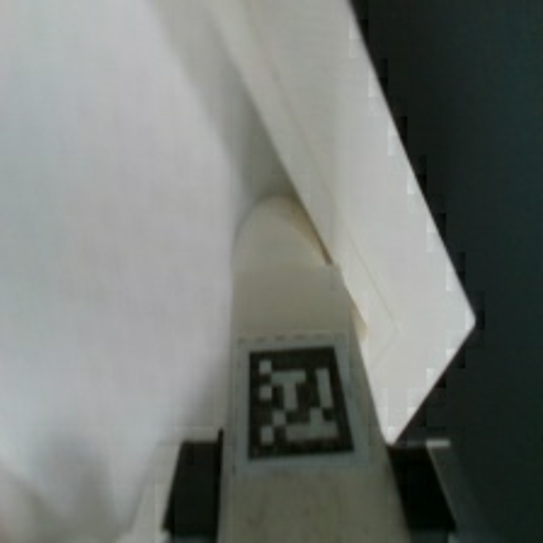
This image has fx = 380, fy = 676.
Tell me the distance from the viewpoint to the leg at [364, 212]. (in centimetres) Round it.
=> 11
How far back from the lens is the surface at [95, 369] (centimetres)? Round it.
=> 14
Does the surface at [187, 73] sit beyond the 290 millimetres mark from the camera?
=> nope
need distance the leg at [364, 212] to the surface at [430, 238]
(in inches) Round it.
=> 1
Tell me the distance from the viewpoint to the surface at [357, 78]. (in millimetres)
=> 104
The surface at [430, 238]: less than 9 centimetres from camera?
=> nope
